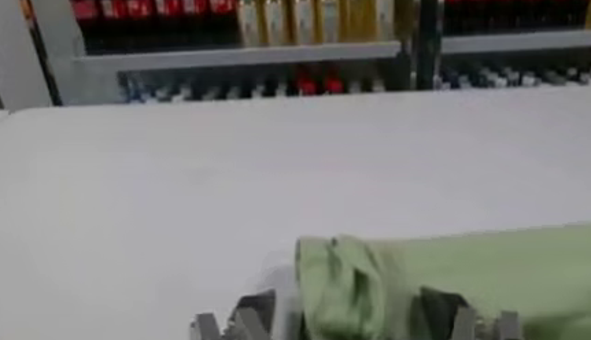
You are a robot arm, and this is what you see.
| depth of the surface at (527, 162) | 0.39 meters. |
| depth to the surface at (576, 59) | 1.47 meters. |
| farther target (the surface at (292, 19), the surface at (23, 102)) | The surface at (23, 102). |
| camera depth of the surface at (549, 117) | 0.47 meters. |
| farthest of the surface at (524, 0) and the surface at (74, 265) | The surface at (524, 0). |
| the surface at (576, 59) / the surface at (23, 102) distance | 2.14 meters. |
